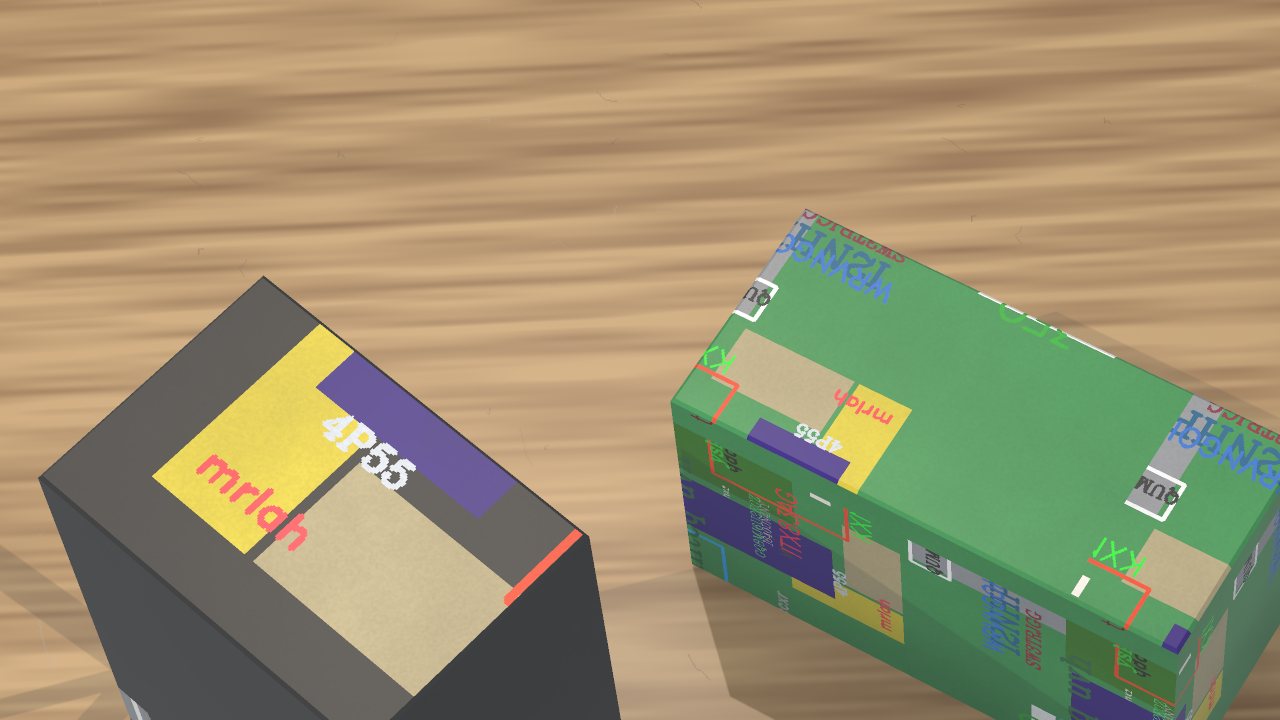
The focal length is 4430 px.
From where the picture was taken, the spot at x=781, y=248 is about 97.4 centimetres away.
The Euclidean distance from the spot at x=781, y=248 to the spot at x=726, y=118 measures 11.6 centimetres.
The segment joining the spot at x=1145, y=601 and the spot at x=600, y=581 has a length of 15.0 centimetres.
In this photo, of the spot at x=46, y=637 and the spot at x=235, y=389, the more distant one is the spot at x=46, y=637.
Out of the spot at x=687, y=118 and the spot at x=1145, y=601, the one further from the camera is the spot at x=687, y=118.
